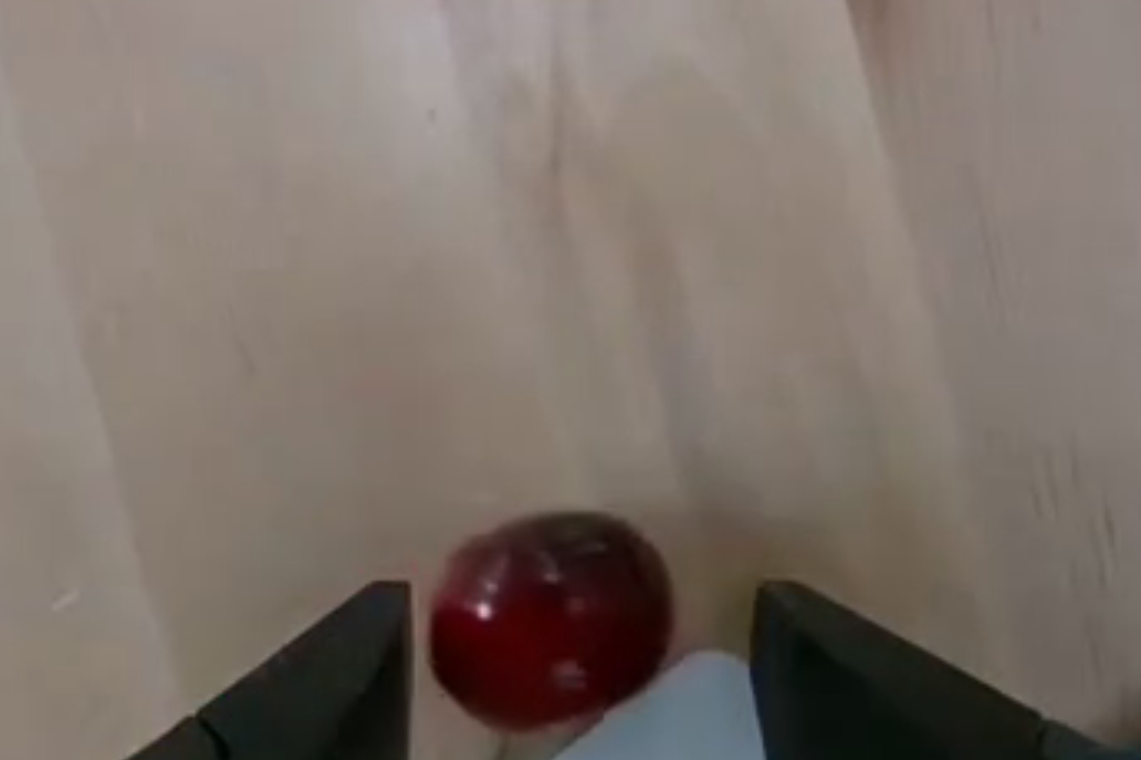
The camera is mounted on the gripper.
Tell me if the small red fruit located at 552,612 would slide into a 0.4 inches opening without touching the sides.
no
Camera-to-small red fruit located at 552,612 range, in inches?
3.9 inches
